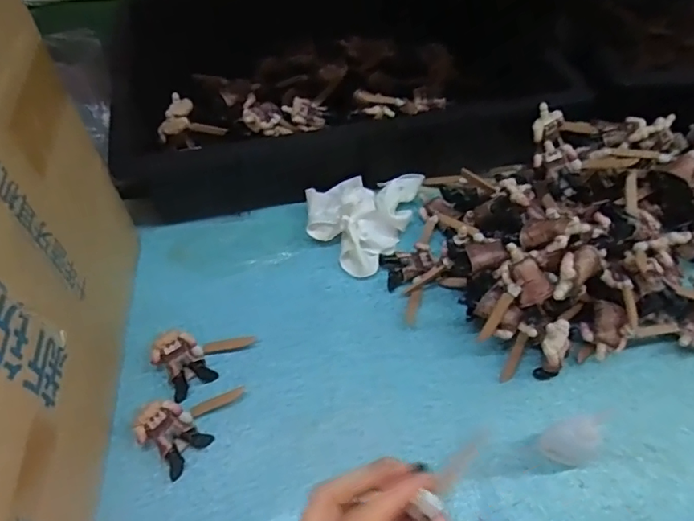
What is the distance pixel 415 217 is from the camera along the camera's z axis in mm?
507

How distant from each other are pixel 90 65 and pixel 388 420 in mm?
481

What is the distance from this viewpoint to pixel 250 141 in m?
0.557

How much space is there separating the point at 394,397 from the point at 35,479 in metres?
0.246

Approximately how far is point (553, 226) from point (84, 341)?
0.347 metres

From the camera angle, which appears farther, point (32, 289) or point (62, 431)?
point (62, 431)

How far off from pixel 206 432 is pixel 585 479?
0.284 m

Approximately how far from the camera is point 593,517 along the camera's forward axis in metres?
0.364

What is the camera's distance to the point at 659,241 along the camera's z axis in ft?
1.359

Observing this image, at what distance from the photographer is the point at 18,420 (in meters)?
0.262

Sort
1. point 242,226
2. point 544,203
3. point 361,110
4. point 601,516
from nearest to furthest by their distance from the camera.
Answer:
1. point 601,516
2. point 544,203
3. point 242,226
4. point 361,110

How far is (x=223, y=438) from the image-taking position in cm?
39.1

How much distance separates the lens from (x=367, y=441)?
0.392 m

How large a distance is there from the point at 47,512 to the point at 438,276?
1.097ft

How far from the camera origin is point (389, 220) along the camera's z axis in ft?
1.547

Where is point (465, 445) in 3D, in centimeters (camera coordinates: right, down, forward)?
(9.0, 14.1, 39.0)

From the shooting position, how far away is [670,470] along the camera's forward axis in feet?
1.264

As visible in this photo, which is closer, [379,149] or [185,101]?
[185,101]

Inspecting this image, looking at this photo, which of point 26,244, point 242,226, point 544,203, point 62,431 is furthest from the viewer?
point 242,226

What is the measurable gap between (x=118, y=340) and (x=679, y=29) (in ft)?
2.462

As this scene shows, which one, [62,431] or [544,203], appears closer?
[62,431]

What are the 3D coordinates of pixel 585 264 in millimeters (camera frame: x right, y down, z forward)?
(176, 3, 378)

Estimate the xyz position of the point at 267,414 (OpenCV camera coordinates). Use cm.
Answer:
(-6.3, 12.0, 40.2)
